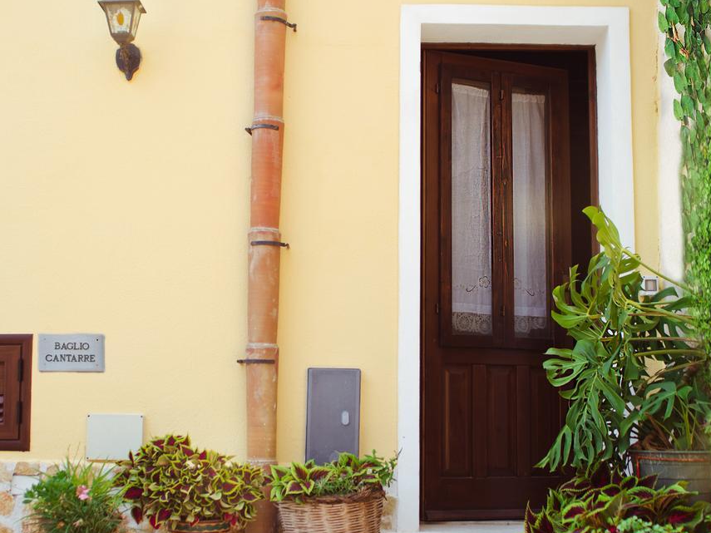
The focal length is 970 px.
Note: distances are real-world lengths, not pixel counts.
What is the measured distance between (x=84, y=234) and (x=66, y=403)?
0.84m

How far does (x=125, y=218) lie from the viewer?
480cm

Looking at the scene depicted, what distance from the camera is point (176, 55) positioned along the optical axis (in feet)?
16.0

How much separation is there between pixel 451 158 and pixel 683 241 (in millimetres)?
1376

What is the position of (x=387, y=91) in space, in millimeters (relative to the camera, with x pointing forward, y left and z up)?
(4852, -163, 879)

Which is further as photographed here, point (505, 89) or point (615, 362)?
point (505, 89)

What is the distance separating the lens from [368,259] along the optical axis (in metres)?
4.76

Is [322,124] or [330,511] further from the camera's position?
[322,124]

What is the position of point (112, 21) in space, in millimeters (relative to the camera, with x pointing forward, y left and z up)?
(4676, 1171, 1182)

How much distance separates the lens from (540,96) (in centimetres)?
546

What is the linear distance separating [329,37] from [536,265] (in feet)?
5.47

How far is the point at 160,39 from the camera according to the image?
193 inches

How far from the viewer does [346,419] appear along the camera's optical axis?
4.62 m

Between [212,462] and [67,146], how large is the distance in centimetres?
177

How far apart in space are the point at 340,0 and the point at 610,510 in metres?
2.80

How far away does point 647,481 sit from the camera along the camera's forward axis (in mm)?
3945

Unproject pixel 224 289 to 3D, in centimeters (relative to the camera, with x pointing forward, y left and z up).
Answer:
(475, 65, -11)

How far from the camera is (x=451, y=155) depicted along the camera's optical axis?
529cm

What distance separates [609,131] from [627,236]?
1.79 ft

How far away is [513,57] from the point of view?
18.2 ft

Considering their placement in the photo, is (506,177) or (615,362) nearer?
(615,362)
